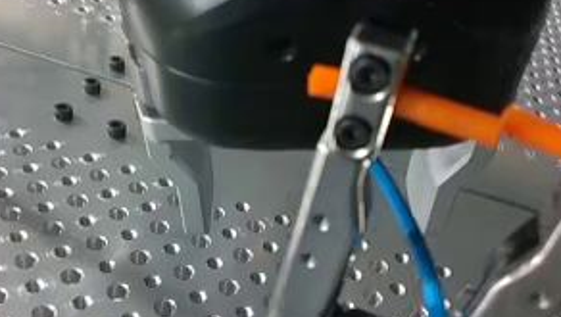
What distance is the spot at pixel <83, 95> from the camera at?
approximately 330 mm
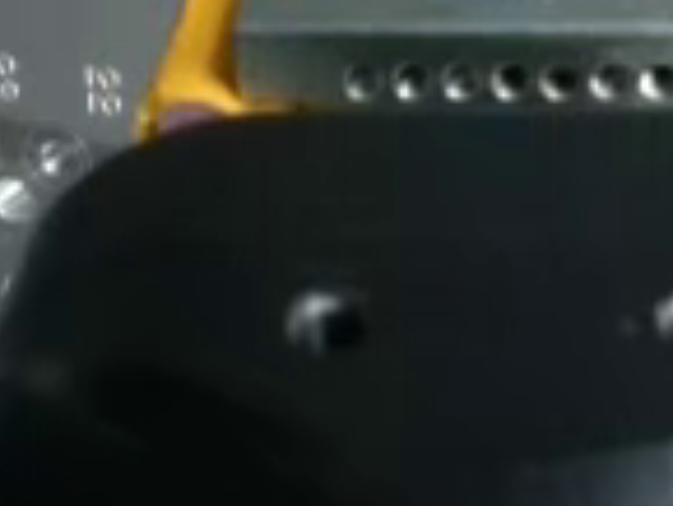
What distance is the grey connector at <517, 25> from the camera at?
approximately 113 mm
